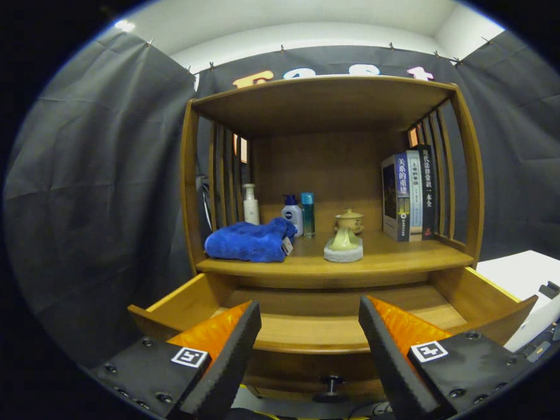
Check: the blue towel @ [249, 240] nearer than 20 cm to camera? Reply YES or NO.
NO

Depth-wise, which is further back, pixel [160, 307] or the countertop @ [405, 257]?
the countertop @ [405, 257]

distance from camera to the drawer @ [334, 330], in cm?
29.7 cm

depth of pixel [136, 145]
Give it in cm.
81.4 cm

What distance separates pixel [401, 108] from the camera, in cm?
39.9 cm

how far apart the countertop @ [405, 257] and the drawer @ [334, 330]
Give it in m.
0.203 m

